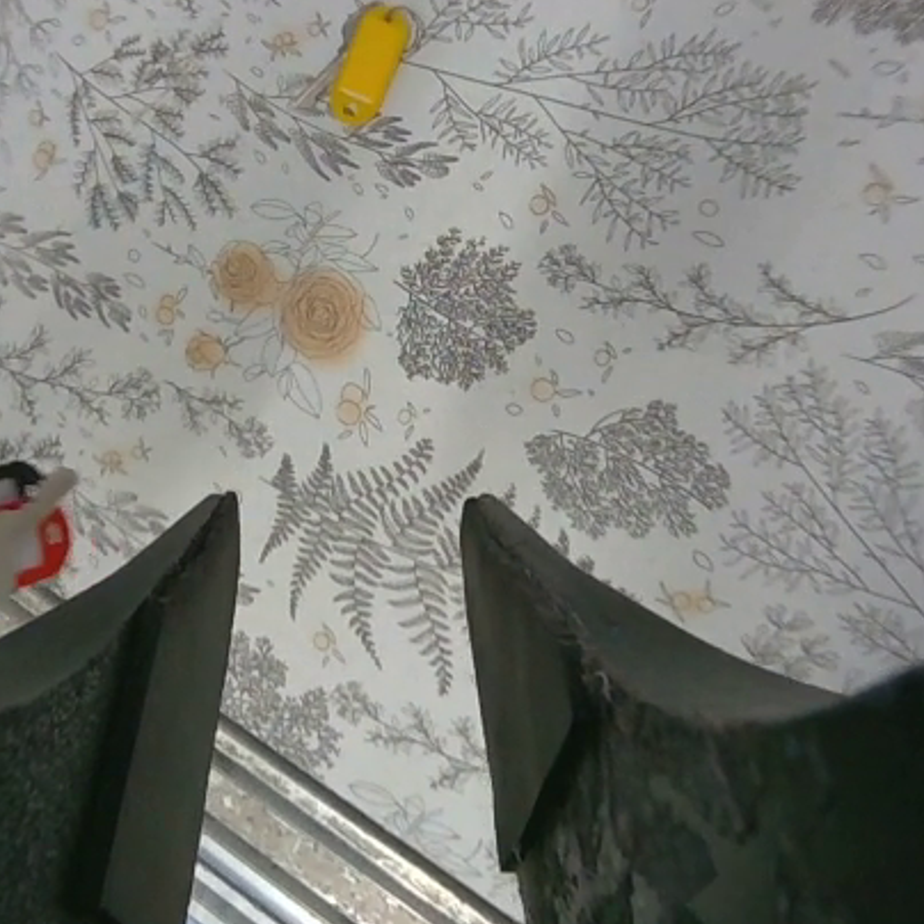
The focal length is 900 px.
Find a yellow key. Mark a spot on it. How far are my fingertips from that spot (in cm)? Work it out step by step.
Where the fingertips would meet: at (351, 513), depth ≈ 14.9 cm
Yellow key: at (385, 26), depth ≈ 36.2 cm
Ahead = object depth - fingertip depth = 36.2 - 14.9 = 21.3 cm
Right of the fingertips ≈ 1.3 cm
Down from the fingertips ≈ -17.1 cm
Straight-line distance = sqrt(ahead^2 + right^2 + down^2) = sqrt(21.3^2 + 1.3^2 + (-17.1)^2) = 27.3 cm
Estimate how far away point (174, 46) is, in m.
0.399
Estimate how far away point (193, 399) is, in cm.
40.3
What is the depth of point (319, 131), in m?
0.378
